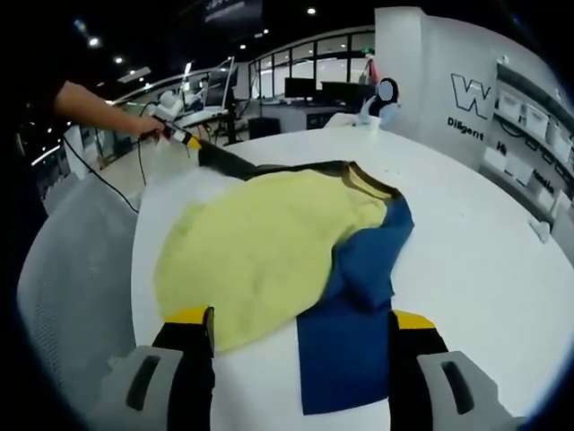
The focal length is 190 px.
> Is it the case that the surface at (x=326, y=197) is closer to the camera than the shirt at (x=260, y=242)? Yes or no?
no
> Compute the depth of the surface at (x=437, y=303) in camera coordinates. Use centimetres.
approximately 17 cm
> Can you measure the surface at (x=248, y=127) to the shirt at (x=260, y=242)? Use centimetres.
approximately 278 cm
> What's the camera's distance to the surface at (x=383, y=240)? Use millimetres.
approximately 219 mm
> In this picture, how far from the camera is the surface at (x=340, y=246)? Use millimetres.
approximately 199 mm
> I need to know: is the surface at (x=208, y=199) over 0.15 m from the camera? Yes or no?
yes
